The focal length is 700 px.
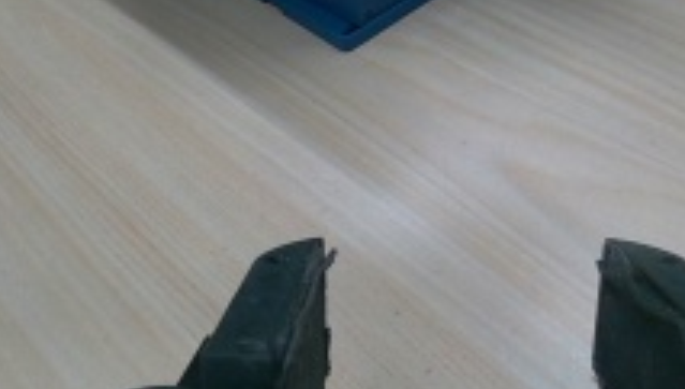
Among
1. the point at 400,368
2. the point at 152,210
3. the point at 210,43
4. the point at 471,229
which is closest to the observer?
the point at 400,368

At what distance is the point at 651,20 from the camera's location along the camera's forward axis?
25.2 centimetres

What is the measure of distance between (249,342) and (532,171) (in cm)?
15.7

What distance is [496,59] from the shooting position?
0.248 meters

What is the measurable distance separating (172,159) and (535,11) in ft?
0.470

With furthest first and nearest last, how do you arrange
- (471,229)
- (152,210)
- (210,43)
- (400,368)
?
(210,43), (152,210), (471,229), (400,368)

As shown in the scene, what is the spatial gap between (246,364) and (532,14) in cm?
22.5

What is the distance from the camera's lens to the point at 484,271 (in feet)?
0.622

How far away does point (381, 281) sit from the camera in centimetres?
19.2

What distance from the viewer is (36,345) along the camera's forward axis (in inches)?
7.61

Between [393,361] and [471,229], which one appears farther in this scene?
[471,229]

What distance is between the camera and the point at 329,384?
6.85 inches

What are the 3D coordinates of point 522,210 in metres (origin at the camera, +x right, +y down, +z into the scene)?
(0.053, 0.005, 0.202)

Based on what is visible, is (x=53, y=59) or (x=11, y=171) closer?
(x=11, y=171)

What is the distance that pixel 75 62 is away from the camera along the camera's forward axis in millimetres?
275

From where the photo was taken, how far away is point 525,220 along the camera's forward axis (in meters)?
0.199

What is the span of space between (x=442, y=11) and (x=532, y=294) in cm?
13.0

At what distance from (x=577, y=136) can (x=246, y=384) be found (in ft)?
0.575

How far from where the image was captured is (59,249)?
0.705 ft

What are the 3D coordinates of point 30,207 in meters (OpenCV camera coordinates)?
(-0.097, 0.005, 0.228)

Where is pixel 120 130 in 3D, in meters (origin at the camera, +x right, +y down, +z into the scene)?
(-0.075, -0.021, 0.247)

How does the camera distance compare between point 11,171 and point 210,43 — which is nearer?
point 11,171

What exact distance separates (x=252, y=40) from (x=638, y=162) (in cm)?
14.7
